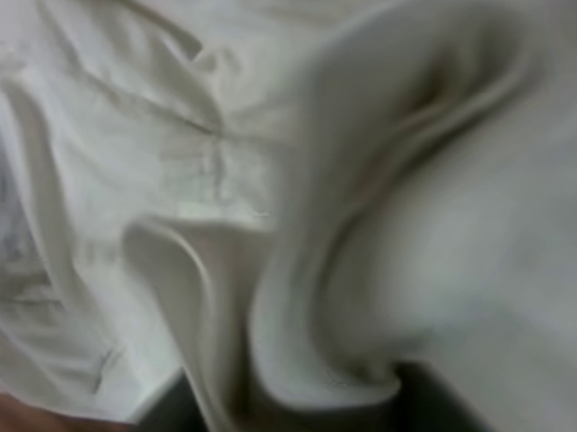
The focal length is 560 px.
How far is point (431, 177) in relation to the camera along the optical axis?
0.17 m

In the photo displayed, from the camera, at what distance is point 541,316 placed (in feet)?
0.58

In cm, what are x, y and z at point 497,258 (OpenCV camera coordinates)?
(6.7, 1.3, 17.6)

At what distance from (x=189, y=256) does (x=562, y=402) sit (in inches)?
5.75

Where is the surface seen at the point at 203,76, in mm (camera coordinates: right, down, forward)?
(-31, -51, 203)

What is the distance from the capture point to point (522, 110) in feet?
0.51

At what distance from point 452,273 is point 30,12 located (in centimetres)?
17.7

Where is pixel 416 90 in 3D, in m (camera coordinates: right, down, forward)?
(0.039, -0.039, 0.167)

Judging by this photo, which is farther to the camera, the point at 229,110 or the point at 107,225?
the point at 107,225

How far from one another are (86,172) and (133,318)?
6.9cm

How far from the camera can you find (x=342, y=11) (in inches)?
6.96

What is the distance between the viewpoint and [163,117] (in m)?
0.21

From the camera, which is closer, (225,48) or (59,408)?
(225,48)

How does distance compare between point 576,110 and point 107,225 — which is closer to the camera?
point 576,110

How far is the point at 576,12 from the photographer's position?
0.480ft

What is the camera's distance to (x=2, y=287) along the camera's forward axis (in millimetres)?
296

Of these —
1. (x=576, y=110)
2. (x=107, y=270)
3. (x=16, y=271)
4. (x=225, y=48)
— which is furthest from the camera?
(x=16, y=271)

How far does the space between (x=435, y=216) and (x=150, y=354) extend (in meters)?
0.15

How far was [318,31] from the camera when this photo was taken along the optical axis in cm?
18.0

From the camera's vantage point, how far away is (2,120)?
0.25 metres

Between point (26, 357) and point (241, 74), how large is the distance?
0.20 m

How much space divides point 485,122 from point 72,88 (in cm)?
15.4

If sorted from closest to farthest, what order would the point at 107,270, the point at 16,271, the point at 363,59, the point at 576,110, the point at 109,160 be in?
the point at 576,110 → the point at 363,59 → the point at 109,160 → the point at 107,270 → the point at 16,271
